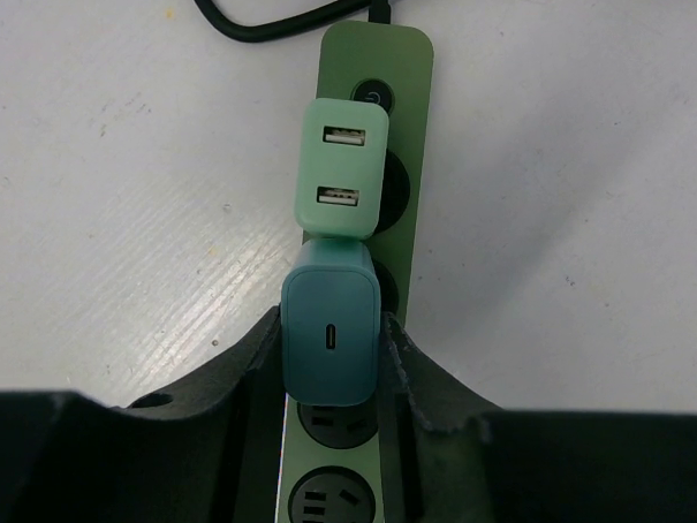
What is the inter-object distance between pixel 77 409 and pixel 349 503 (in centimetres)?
17.6

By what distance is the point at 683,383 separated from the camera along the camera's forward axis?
216 mm

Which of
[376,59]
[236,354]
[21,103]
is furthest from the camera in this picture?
[21,103]

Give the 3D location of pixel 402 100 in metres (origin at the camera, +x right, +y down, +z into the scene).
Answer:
(0.022, -0.064, 0.180)

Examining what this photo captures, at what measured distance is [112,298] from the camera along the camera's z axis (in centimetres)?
21.1

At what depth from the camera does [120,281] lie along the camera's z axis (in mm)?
211

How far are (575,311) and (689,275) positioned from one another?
58 millimetres

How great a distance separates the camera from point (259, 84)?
0.677 ft

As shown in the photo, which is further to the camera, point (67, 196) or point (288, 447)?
point (67, 196)

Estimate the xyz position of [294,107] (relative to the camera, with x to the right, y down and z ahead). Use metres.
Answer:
(-0.025, -0.070, 0.207)

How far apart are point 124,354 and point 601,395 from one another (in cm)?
23.1

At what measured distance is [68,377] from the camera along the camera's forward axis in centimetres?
21.3

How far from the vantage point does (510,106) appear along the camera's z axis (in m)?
0.21

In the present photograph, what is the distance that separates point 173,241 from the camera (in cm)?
21.0

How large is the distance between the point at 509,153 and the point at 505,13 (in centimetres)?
6.4

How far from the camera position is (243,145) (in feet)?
0.68

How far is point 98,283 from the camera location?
0.692ft

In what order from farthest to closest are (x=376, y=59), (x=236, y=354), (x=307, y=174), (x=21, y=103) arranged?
(x=21, y=103)
(x=376, y=59)
(x=307, y=174)
(x=236, y=354)

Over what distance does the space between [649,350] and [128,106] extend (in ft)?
0.89

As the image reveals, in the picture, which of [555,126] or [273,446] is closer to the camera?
[273,446]

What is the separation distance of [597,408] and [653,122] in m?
0.14

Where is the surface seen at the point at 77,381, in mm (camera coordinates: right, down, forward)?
(-129, 57, 213)
